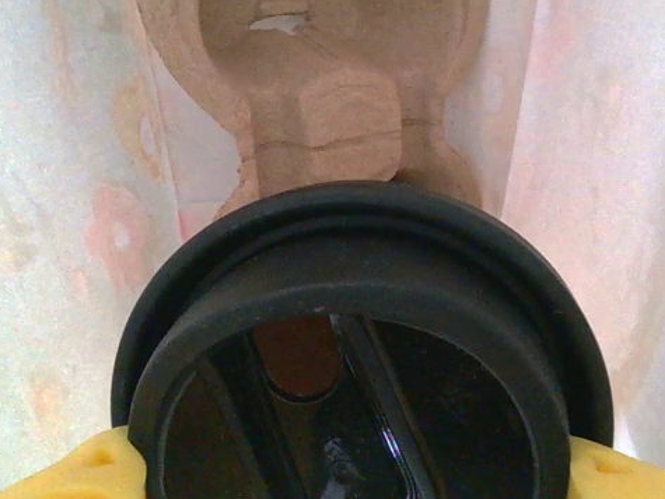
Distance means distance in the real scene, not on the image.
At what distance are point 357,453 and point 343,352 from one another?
0.057 feet

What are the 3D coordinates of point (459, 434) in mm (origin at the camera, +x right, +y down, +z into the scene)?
(19, 27, 79)

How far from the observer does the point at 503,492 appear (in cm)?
7.2

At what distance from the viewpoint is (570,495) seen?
0.225ft

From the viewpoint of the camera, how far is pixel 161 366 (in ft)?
0.262

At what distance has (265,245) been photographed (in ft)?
0.311

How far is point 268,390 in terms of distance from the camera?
8.5cm

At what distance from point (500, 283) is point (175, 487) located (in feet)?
0.188

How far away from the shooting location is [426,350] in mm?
78

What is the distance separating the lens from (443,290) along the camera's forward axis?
0.249ft

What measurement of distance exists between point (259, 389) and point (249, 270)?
1.9cm

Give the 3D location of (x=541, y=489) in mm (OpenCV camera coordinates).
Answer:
(28, 32, 70)

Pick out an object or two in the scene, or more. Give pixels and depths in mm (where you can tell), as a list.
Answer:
- coffee (353, 408): 84 mm
- carrier (319, 71)

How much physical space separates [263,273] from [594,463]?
0.057 meters

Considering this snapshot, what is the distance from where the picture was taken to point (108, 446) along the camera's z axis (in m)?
0.083
